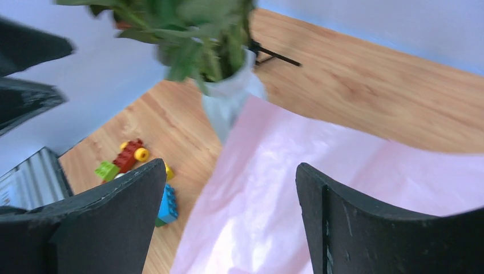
Figure out the distance from the fingertips to the leaf at pixel (x=132, y=33). (in m)
=> 0.162m.
